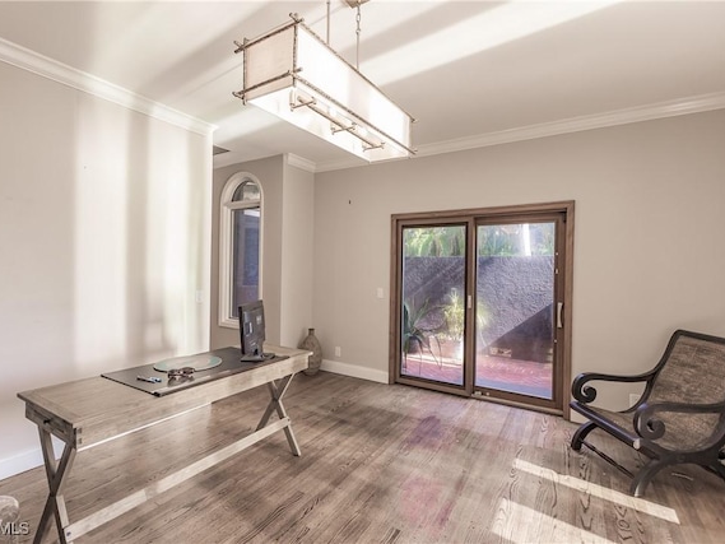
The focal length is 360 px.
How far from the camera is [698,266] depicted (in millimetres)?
2964

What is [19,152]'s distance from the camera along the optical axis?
229 centimetres

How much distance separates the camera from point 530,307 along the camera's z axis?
3.66 meters

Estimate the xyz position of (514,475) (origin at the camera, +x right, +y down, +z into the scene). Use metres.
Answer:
(1.00, 1.35, 2.46)

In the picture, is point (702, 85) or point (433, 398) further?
point (433, 398)

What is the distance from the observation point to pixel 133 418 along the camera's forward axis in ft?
5.42

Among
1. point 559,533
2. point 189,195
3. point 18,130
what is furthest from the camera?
point 189,195

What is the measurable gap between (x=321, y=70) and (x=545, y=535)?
99.0 inches

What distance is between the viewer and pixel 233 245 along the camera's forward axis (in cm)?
507

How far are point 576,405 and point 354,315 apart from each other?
97.8 inches

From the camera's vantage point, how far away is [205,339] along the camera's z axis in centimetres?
353

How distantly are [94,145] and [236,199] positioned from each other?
242 cm

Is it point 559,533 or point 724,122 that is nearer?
point 559,533

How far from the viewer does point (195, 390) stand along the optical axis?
6.38ft

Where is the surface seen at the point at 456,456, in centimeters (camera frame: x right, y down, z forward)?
(68, 135, 269)

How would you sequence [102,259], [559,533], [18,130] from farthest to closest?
1. [102,259]
2. [18,130]
3. [559,533]

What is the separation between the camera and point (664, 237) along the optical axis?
3067mm

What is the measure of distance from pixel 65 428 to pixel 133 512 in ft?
2.58

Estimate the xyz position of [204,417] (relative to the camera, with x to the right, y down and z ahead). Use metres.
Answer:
(-1.43, 1.31, 3.23)

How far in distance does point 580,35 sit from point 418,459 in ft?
9.47

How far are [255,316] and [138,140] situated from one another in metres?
1.84

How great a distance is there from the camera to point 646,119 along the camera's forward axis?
3.12m

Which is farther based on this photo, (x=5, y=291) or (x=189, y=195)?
(x=189, y=195)
